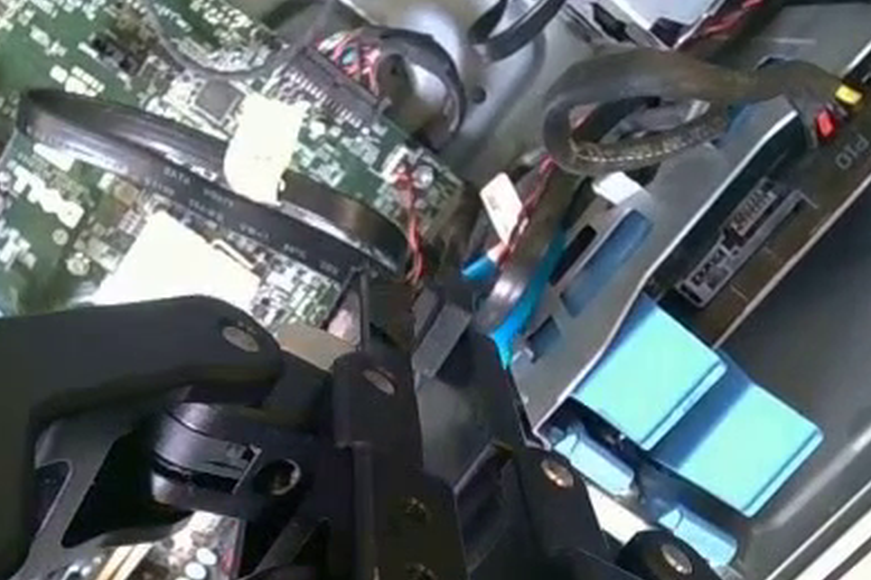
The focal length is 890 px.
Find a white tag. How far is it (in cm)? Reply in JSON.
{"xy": [269, 124], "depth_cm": 19.0}
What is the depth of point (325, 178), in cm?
30.9
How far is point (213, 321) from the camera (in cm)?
11.0
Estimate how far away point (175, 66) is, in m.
0.294
